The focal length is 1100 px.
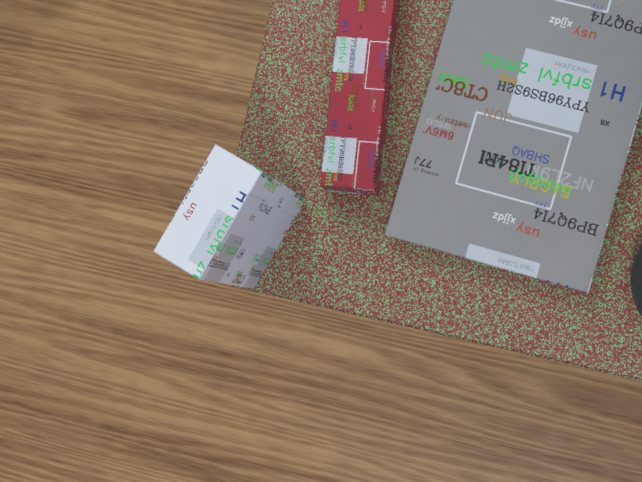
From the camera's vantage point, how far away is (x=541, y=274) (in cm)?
88.8

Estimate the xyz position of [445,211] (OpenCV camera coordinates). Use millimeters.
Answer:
(102, -24, 906)

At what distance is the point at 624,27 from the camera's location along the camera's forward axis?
893 millimetres

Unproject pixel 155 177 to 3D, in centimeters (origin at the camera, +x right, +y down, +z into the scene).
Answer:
(-29.2, -11.2, 195.0)

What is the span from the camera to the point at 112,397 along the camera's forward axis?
193.1 centimetres

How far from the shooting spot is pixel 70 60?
1996 millimetres

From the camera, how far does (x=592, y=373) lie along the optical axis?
1.79 meters

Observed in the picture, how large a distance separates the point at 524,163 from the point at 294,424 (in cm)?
106.3

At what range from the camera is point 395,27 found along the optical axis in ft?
3.07

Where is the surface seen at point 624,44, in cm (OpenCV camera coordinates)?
(24.6, -15.9, 89.2)

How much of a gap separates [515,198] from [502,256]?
0.160ft

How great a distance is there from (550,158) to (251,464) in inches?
44.16

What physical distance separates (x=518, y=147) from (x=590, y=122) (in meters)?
0.06

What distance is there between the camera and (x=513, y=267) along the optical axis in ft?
2.93

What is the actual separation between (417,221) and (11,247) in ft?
4.10

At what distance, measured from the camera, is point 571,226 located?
0.89m

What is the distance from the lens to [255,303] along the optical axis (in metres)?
1.90
